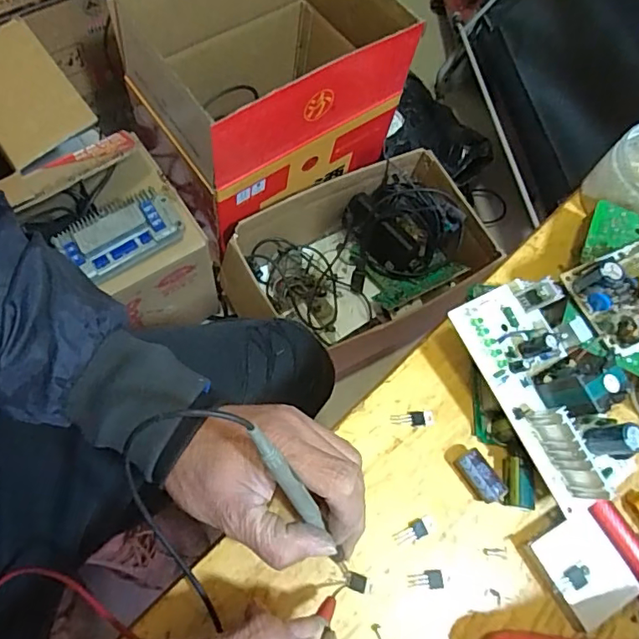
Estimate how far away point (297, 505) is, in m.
0.29
